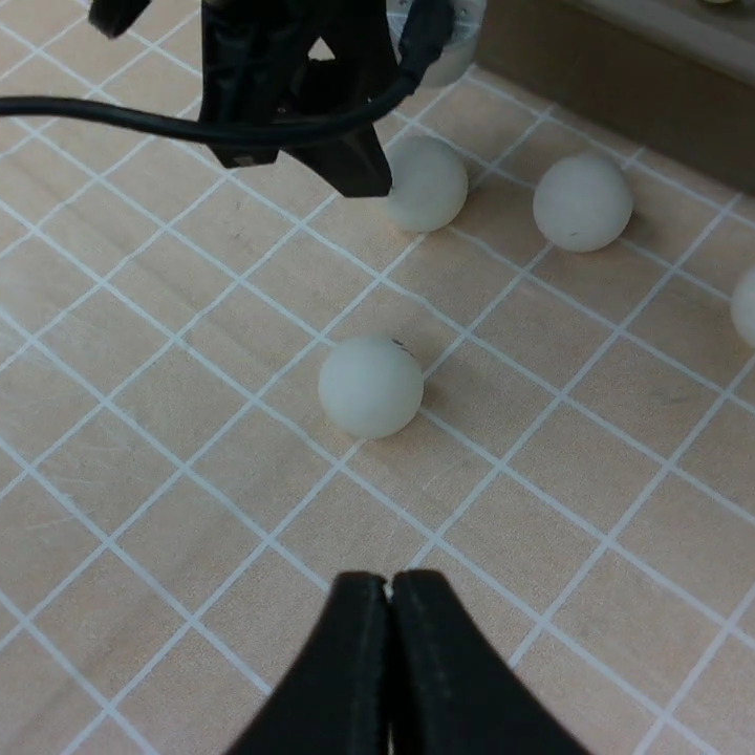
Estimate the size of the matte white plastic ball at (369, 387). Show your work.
Real size ≈ 3.9 cm
Endpoints: (319, 387), (423, 387)
Size in pixels = 423 - 319 = 104 px
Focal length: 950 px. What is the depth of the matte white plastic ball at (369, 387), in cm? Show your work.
Distance = focal length · real size / size in pixels = 950 · 3.9 / 104 = 35.6 cm
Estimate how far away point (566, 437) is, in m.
0.366
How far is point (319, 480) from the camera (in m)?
0.366
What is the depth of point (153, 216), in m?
0.442
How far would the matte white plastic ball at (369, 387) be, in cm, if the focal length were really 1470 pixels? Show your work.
Distance = focal length · real size / size in pixels = 1470 · 3.9 / 104 = 55.1 cm
